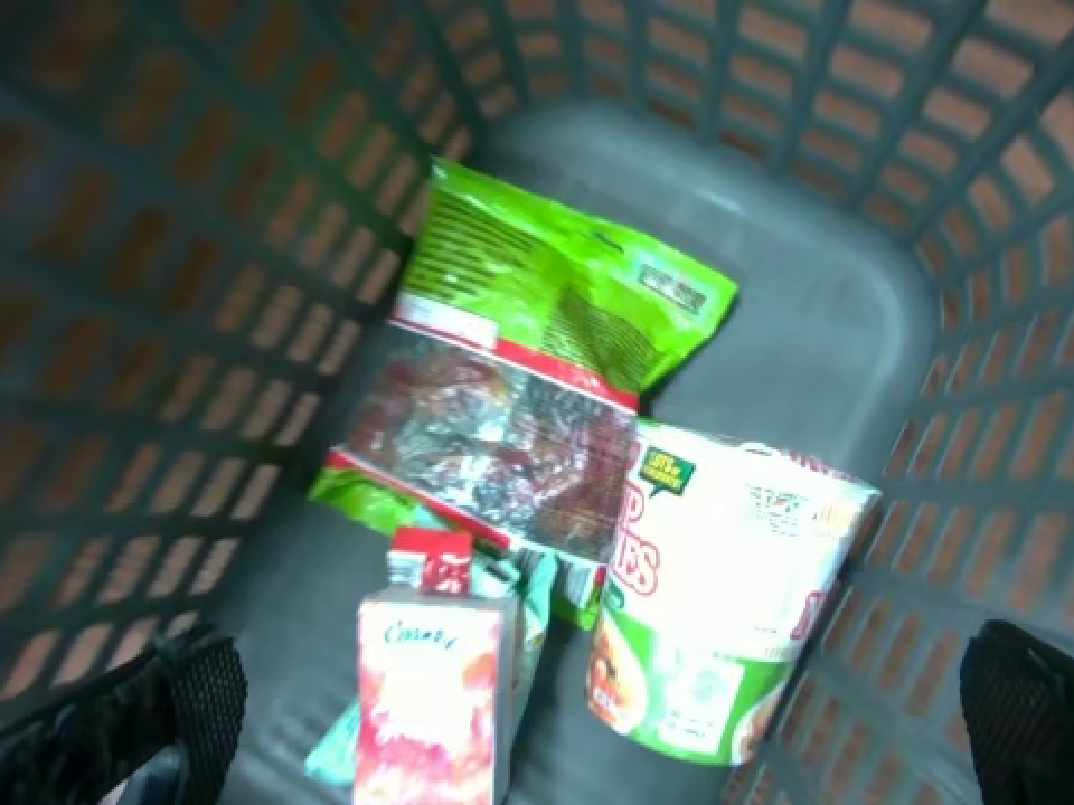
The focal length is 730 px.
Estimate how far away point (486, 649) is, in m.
0.238
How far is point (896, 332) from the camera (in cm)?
30.2
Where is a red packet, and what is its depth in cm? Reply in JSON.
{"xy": [428, 560], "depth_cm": 26.3}
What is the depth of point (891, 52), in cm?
21.0
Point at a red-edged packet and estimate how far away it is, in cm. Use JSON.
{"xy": [437, 663], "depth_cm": 23.9}
